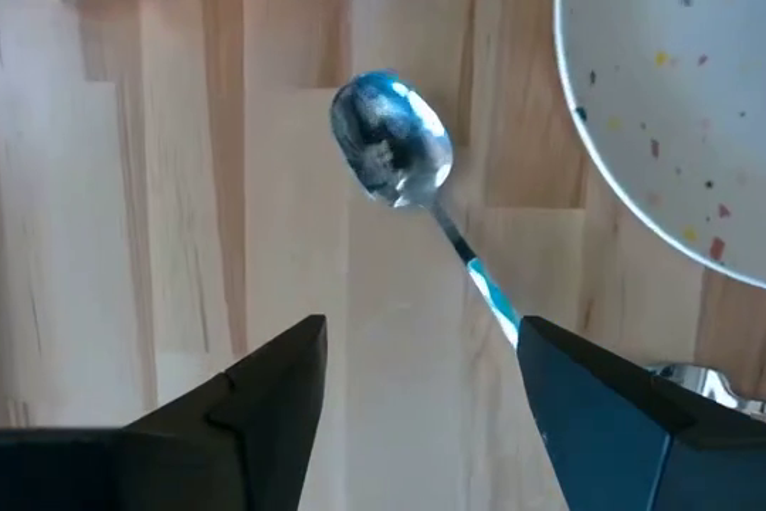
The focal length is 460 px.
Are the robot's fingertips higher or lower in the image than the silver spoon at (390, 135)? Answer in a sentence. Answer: In the image, the robot's fingertips appear lower than the silver spoon at (390, 135).
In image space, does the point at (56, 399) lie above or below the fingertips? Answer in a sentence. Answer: In the image, the point at (56, 399) is below the fingertips.
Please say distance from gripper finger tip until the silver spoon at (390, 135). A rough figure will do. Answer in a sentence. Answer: The gap between the jaw tips and the silver spoon at (390, 135) is about 0.09 m.
